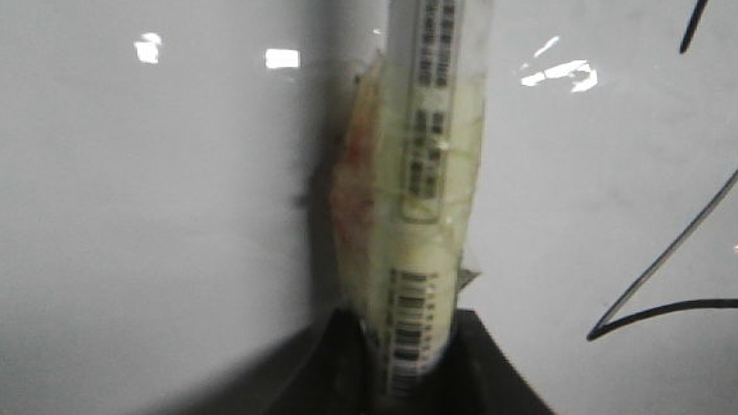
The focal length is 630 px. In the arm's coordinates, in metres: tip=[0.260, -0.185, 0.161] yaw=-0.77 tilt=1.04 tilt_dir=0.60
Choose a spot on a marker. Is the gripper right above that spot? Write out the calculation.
Marker: pixel (425, 216)
Spot straight below the gripper: (403, 356)
Error right in the picture ≈ -0.012 m (as if seen from straight overhead; perspective puts the point's pixel right of the landing spot)
Error up in the picture ≈ 0.005 m
Picture right, in the arm's axes = (cos(yaw), sin(yaw)) = (cos(-0.77), sin(-0.77)) = (0.718, -0.696)
Picture up, in the arm's axes = (-sin(yaw), cos(yaw)) = (0.696, 0.718)
Move = error right × picture right + error up × picture up = -0.012 × (0.718, -0.696) + 0.005 × (0.696, 0.718) = (-0.005, 0.012) m
New position = tip + move = (0.260, -0.185) + (-0.005, 0.012) = (0.255, -0.173) m
Distance to move = √((-0.005)² + 0.012²) = 0.013 m
Lined up (within 0.02 m)? 0.013 < 0.02, so yes
